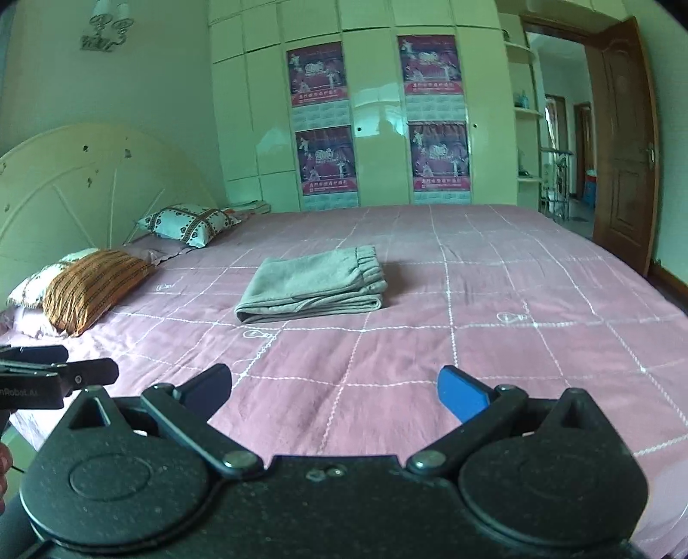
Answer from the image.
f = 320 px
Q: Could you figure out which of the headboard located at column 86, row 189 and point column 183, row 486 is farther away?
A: The headboard located at column 86, row 189, by depth.
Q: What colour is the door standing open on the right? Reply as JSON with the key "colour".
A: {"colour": "brown"}
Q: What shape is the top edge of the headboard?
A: The top edge of the headboard is a rounded arch.
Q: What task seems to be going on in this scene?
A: A gripper seems to be folding or handling a piece of cloth on a bed.
